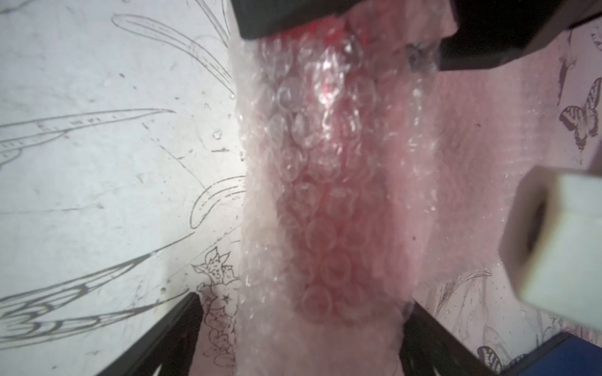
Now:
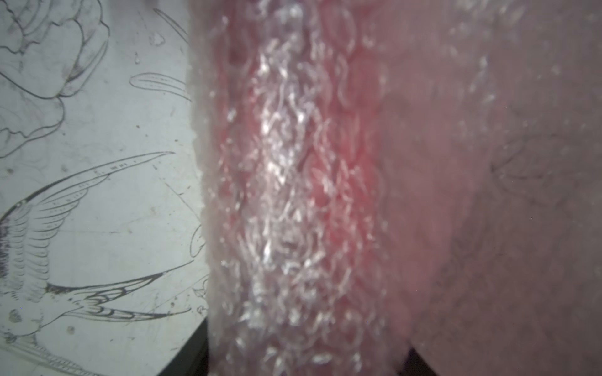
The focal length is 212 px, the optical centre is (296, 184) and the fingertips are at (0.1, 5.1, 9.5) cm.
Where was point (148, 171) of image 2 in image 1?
[135, 130]
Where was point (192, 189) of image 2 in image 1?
[194, 153]
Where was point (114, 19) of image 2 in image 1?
out of view
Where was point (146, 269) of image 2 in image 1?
[124, 253]
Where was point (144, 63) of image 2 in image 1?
[135, 4]
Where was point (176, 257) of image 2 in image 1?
[170, 231]
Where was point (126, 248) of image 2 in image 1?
[92, 228]
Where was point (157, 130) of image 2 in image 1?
[151, 83]
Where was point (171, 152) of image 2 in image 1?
[170, 111]
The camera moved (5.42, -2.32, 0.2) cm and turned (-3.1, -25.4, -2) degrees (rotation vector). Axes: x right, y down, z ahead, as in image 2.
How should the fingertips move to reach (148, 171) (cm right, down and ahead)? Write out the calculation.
In image 1: (135, 130)
Lens distortion: small
Without the rotation = (135, 130) rotated by (3.1, 25.4, 2) degrees = (252, 126)
Parallax in x = 252 - 148 = 104 px
Pixels from centre = 252 - 296 = -44 px
Depth = (focal length * move right - pixels from centre * move ahead) / parallax = (212 * 5.42 - (-44) * 0.2) / 104 = (1149.04 - (-8.8)) / 104 = 1157.84 / 104 = 11.1 cm
Right of the camera = (x - centre x) * depth / focal length = (148 - 296) * 11.1 / 212 = -7.7 cm
Down from the camera = (y - centre y) * depth / focal length = (171 - 184) * 11.1 / 212 = -0.7 cm
Offset = (right, down, depth) - fingertips = (-7.7, -0.7, 11.1) - (0.1, 5.1, 9.5) = (-7.8, -5.8, 1.6) cm
Between the fingers? no
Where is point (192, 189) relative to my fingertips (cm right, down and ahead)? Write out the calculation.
In image 1: (194, 153)
Lens distortion: small
Without the rotation = (194, 153) rotated by (3.1, 25.4, 2) degrees = (296, 143)
Parallax in x = 296 - 192 = 104 px
Pixels from centre = 296 - 296 = 0 px
Depth = (focal length * move right - pixels from centre * move ahead) / parallax = (212 * 5.42 - 0 * 0.2) / 104 = (1149.04 - 0) / 104 = 1149.04 / 104 = 11.0 cm
Right of the camera = (x - centre x) * depth / focal length = (192 - 296) * 11.0 / 212 = -5.4 cm
Down from the camera = (y - centre y) * depth / focal length = (189 - 184) * 11.0 / 212 = 0.3 cm
Offset = (right, down, depth) - fingertips = (-5.4, 0.3, 11.0) - (0.1, 5.1, 9.5) = (-5.5, -4.8, 1.5) cm
Between the fingers? no
